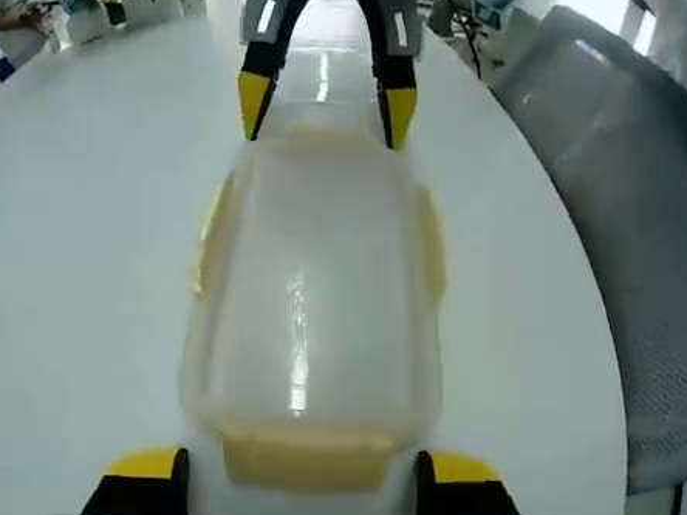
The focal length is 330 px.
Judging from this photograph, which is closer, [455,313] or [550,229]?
[455,313]

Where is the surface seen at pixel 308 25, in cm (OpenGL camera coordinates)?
(-4.2, 37.4, -42.6)

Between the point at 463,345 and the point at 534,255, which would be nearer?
the point at 463,345

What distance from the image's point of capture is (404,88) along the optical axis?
0.601ft

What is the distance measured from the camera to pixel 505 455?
0.385 feet

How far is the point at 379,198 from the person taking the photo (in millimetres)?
195

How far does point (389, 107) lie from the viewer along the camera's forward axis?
188mm

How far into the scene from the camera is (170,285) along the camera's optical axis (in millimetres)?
148

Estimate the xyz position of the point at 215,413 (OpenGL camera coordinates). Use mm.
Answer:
(-52, -63, -116)

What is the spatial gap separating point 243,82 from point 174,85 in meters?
0.171

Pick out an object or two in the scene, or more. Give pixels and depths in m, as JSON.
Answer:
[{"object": "white table", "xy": [33, 274], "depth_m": 0.140}]

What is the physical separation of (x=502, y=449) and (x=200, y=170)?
0.772ft

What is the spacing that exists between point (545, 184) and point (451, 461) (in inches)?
9.50

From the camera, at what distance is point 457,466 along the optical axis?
0.086 metres

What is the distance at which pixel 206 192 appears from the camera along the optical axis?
7.32 inches

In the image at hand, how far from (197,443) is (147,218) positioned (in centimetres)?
13.3

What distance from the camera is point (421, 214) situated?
19.2cm

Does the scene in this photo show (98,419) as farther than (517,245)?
No
